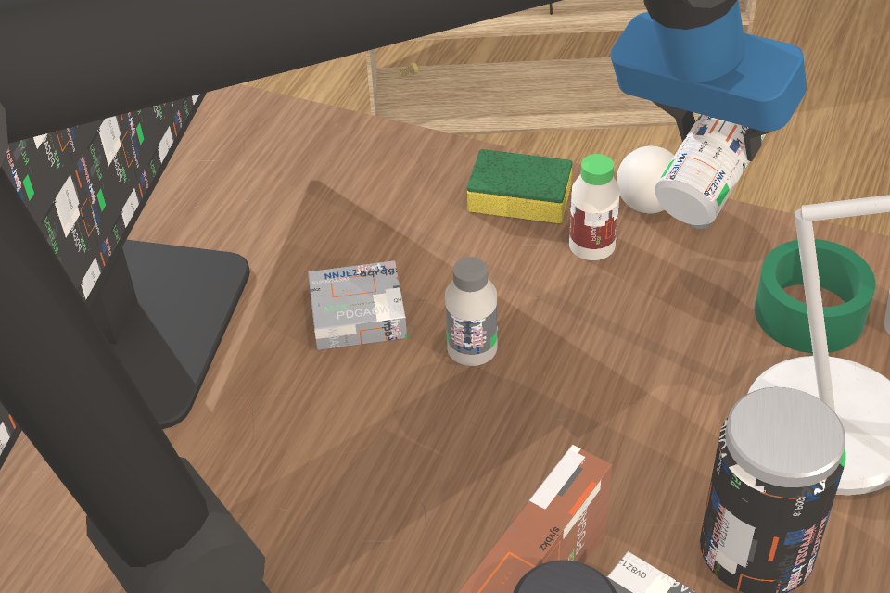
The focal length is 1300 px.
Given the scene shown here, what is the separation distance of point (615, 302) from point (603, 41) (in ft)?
5.60

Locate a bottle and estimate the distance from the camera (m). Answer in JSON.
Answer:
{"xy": [471, 313], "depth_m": 1.126}

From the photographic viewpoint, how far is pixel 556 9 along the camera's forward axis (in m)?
2.49

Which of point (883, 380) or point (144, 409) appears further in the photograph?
point (883, 380)

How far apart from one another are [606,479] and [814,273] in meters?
0.22

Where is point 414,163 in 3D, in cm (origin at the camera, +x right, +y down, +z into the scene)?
(-3.2, -14.1, 137.8)

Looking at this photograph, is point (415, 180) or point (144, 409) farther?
point (415, 180)

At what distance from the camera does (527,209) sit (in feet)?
4.26

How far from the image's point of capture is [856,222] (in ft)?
7.86

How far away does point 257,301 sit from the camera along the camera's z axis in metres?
1.24

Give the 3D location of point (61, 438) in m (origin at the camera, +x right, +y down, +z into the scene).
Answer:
(-0.213, 0.079, 0.723)

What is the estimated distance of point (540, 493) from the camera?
96.2cm

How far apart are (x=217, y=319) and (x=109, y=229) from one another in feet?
0.46

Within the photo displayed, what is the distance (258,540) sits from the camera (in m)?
1.05

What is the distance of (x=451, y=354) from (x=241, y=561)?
365 millimetres

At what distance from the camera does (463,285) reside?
1.11 meters

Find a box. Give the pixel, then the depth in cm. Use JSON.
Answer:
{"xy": [357, 305], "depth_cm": 119.3}

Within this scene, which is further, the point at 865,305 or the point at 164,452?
the point at 865,305

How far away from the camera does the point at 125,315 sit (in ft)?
3.96
